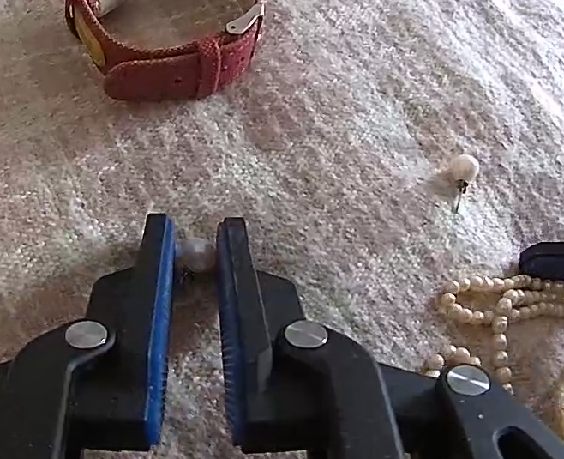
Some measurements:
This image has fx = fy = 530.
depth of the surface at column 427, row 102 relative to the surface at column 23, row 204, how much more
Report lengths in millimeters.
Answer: 50 millimeters
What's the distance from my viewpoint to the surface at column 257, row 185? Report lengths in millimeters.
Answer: 139 millimeters
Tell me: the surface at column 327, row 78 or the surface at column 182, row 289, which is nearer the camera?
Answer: the surface at column 182, row 289
